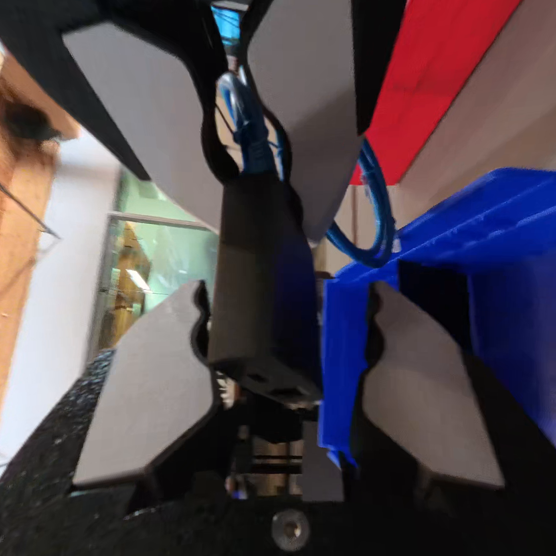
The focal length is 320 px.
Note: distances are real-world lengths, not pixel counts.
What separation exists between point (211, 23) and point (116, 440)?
0.12 metres

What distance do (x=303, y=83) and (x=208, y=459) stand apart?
0.10 metres

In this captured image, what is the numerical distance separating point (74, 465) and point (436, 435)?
0.07 m

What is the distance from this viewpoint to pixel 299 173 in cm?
10.9

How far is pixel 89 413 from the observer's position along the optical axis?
0.07 metres

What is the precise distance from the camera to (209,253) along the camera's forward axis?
170.28 inches

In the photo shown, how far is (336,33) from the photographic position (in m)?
0.08

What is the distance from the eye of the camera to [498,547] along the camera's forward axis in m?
0.05

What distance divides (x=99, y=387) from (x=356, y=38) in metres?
0.10

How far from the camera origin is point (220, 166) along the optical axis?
0.365ft

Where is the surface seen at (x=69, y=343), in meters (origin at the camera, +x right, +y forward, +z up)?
(-2.299, 3.612, -0.745)

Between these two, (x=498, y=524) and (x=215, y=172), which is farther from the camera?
(x=215, y=172)

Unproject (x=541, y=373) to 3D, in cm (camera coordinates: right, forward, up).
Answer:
(19.2, 22.3, -7.0)

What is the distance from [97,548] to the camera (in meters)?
0.04

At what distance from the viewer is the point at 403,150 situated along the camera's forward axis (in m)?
0.42

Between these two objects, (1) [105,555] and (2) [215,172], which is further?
(2) [215,172]

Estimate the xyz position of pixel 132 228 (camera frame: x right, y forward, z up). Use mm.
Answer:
(-1866, 4321, 618)

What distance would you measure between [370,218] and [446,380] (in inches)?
19.94

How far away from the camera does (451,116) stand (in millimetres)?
370

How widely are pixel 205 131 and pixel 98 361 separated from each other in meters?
0.07
